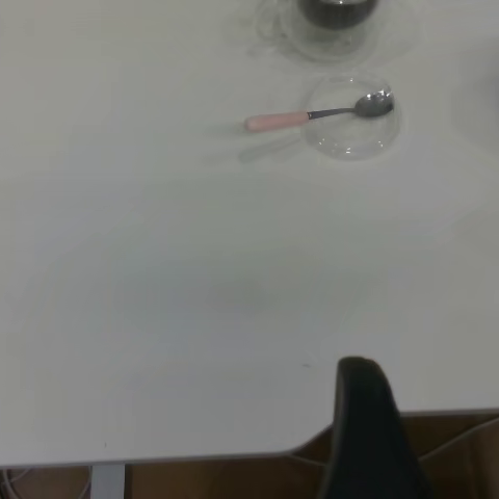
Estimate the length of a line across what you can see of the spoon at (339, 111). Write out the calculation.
Real span ≈ 13.1 cm
Opposite edges: (247, 130), (393, 101)
Span in pixels = √((393 - 247)² + (130 - 101)²) = 149 px
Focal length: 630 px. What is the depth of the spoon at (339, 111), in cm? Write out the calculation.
Distance from the camera = focal length · real span / span in pixels = 630 · 13.1 / 149 = 55.4 cm
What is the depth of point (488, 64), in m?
0.588
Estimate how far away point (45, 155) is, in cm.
55.6
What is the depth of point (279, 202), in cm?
53.2
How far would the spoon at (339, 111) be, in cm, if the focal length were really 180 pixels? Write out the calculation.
Distance from the camera = focal length · real span / span in pixels = 180 · 13.1 / 149 = 15.8 cm
